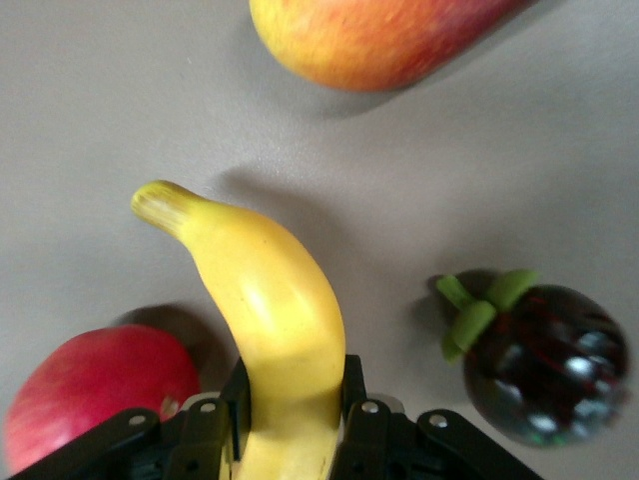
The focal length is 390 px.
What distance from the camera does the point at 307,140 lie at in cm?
17.4

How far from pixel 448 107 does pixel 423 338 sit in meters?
0.107

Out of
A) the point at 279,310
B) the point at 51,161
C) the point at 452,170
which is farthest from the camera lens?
the point at 51,161

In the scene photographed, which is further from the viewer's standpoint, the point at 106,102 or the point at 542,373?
the point at 106,102

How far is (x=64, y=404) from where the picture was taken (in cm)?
14.9

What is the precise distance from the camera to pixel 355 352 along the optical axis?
0.197 metres

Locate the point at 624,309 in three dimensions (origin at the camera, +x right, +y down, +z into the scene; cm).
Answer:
(13.6, 2.9, 17.3)

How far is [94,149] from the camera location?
19.0cm

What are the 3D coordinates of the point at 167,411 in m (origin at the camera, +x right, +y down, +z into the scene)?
(-0.066, 0.071, 0.164)

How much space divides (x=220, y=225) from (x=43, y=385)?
10.3cm

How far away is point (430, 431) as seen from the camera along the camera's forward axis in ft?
0.346

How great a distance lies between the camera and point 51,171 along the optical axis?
7.71 inches

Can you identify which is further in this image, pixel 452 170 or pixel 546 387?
pixel 452 170

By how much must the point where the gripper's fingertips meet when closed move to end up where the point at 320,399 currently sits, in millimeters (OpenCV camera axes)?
(10, -8, -29)

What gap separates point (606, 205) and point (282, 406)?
156 millimetres

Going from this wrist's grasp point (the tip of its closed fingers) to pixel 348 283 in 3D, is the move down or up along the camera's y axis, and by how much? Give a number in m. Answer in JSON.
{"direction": "up", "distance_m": 0.043}

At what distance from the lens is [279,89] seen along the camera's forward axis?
0.171 meters

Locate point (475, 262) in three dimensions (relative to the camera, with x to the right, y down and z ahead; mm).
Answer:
(70, 8, 177)

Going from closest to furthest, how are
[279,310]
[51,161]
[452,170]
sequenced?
[279,310] → [452,170] → [51,161]

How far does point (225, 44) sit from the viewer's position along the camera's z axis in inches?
6.65

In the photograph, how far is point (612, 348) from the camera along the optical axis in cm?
13.0

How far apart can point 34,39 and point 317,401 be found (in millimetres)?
206

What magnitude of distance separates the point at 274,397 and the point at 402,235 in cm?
9.0

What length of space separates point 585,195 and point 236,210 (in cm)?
14.5

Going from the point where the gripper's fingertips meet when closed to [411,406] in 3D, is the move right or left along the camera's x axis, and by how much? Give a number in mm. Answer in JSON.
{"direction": "right", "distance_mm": 57}

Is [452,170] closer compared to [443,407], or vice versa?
[452,170]

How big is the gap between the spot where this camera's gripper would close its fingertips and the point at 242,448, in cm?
3.7
